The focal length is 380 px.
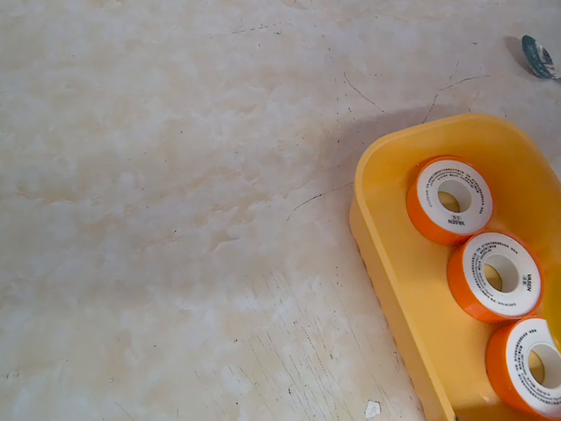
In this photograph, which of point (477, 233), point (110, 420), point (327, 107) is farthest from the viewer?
point (327, 107)

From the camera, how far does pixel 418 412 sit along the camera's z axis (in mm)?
283

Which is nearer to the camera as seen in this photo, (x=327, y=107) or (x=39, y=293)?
(x=39, y=293)

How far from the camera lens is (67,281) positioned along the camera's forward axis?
0.302m

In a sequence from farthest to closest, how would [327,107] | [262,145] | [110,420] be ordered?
1. [327,107]
2. [262,145]
3. [110,420]

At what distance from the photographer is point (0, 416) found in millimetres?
261

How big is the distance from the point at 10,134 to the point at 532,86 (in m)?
0.524

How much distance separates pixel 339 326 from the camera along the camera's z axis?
304 mm

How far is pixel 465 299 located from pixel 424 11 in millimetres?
320

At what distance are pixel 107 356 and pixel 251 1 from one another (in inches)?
14.50

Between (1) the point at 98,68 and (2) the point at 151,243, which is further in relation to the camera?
(1) the point at 98,68

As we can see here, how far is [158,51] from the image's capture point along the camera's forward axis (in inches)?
15.79

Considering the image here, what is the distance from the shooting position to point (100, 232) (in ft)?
1.051

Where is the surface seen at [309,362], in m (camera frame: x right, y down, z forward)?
(0.022, 0.111, 0.292)

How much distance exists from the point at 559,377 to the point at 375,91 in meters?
0.285

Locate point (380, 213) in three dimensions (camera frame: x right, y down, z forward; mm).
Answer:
(89, 3, 343)

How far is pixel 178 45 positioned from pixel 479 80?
0.320 meters

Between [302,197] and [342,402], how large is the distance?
16.3 centimetres

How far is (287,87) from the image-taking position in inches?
15.64

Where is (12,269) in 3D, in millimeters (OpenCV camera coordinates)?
(-212, 44, 303)

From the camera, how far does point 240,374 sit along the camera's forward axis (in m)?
0.284

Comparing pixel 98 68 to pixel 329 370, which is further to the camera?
pixel 98 68

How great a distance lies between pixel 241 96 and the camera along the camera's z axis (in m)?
0.387
